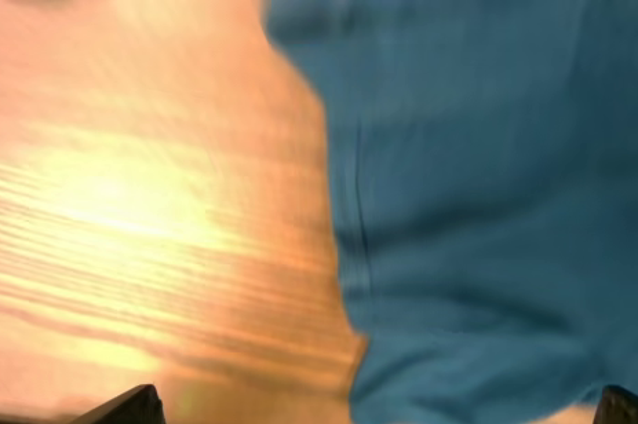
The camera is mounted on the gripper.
What forward advance puts the fingertips level with the blue cloth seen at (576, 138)? (Unit: cm) Digits only.
17.2
Please report the left/right offset of the blue cloth from the gripper. (Unit: cm)
right: 10.5
How far up or down in the gripper frame must the TCP shift to be aligned with the blue cloth? (Unit: cm)
up: 2.0
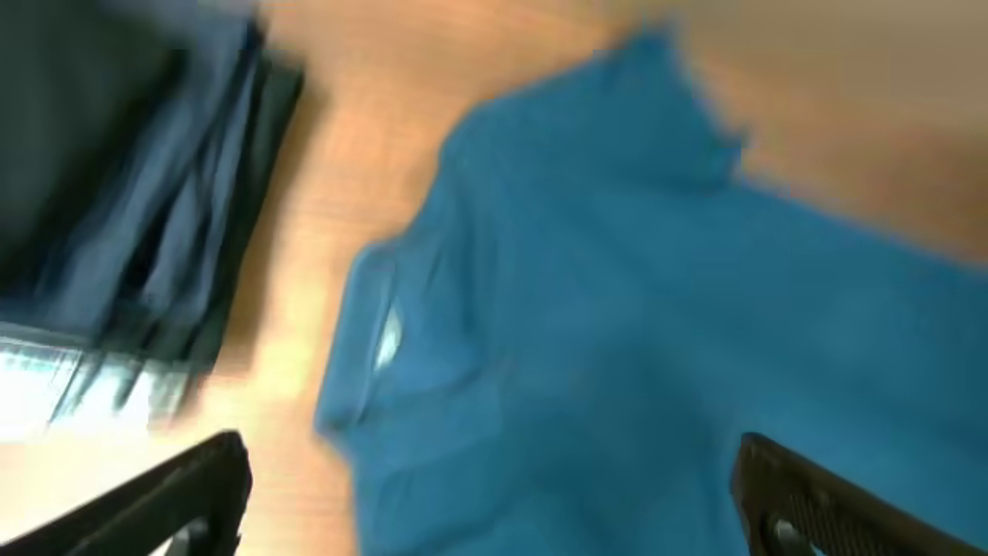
What forward advance puts the fingertips level with the blue cloth seen at (615, 311)? (Unit: cm) Digits only.
31.7
Please report the left/right offset of the blue cloth seen at (615, 311) from the gripper. (Unit: cm)
right: 10.7
